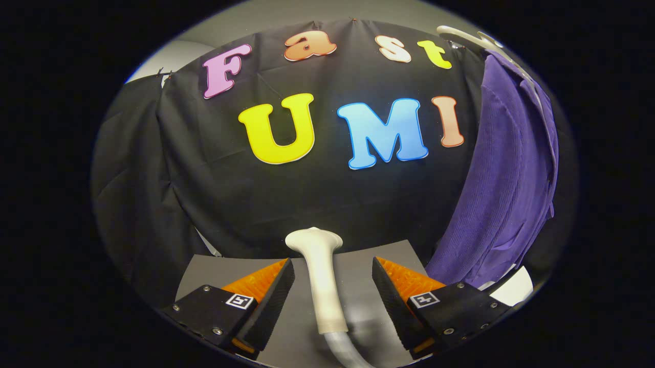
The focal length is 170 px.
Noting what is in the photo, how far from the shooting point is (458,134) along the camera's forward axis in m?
0.668

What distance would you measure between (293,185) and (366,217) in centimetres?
38.3

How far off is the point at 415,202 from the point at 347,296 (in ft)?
2.385

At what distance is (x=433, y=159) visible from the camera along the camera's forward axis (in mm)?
707

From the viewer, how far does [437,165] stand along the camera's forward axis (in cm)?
72.6

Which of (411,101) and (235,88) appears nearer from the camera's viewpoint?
(235,88)

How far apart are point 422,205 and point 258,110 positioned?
3.072 ft

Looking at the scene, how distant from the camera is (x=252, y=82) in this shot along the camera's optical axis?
1.524 ft

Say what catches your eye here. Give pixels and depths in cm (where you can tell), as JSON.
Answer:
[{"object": "cream steamer handle", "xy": [319, 276]}, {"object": "white hanger", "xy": [471, 38]}, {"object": "grey hose", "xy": [341, 348]}, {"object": "purple garment", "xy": [504, 174]}, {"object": "grey desk", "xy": [358, 266], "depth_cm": 26.6}]

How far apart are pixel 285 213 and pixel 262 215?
110mm

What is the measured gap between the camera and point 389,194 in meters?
0.751

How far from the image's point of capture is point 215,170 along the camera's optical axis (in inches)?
22.58

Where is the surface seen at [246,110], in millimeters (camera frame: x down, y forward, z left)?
(-353, 508, 329)

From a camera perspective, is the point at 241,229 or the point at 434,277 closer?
the point at 434,277

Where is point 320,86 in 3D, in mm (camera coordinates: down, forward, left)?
(-458, 521, 48)

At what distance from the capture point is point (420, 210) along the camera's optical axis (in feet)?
2.729

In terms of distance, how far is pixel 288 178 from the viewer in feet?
2.125

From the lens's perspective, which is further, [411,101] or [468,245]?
[411,101]
